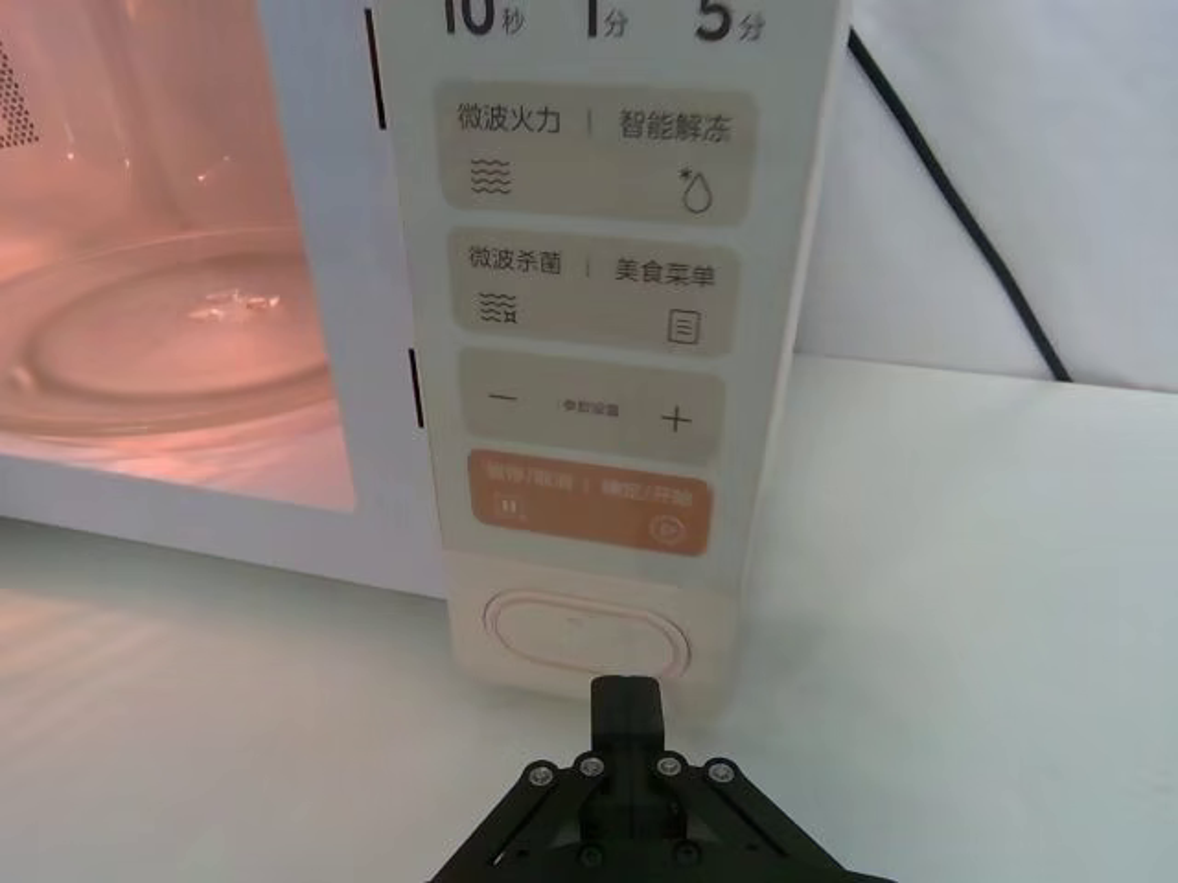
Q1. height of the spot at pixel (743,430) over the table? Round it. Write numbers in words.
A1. Eleven centimetres

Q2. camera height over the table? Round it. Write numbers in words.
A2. Nineteen centimetres

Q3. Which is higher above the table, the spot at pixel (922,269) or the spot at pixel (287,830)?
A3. The spot at pixel (922,269)

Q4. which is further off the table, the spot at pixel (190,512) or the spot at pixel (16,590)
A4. The spot at pixel (190,512)

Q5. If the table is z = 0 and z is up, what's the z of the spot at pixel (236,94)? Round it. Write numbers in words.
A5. Fourteen centimetres

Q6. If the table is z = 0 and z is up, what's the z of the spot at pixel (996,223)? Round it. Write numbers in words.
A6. Nine centimetres

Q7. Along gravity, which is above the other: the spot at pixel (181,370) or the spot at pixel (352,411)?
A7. The spot at pixel (352,411)

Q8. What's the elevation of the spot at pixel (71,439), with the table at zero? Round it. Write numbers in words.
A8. Five centimetres

